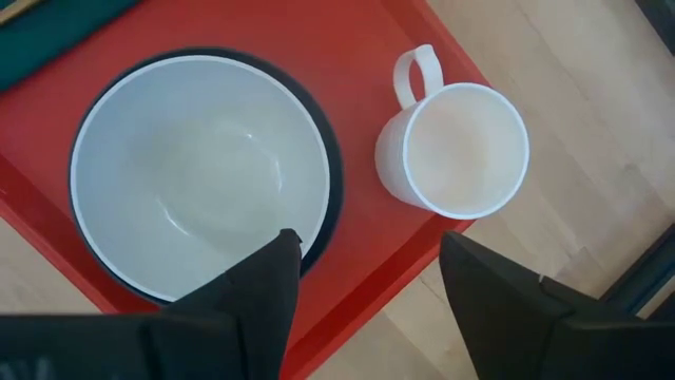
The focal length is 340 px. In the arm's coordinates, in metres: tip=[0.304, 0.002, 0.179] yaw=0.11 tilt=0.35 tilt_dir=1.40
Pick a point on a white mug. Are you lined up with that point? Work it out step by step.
White mug: at (463, 148)
Going straight down, the gripper lands at: (331, 209)
Error right in the picture ≈ 0.096 m
Error up in the picture ≈ 0.046 m
Picture right, in the arm's axes = (cos(yaw), sin(yaw)) = (cos(0.11), sin(0.11)) = (0.994, 0.110)
Picture up, in the arm's axes = (-sin(yaw), cos(yaw)) = (-0.110, 0.994)
Move = error right × picture right + error up × picture up = 0.096 × (0.994, 0.110) + 0.046 × (-0.110, 0.994) = (0.090, 0.056) m
New position = tip + move = (0.304, 0.002) + (0.090, 0.056) = (0.394, 0.058) m
Distance to move = √(0.090² + 0.056²) = 0.106 m
Lined up (within 0.02 m)? 0.106 ≥ 0.02, so no
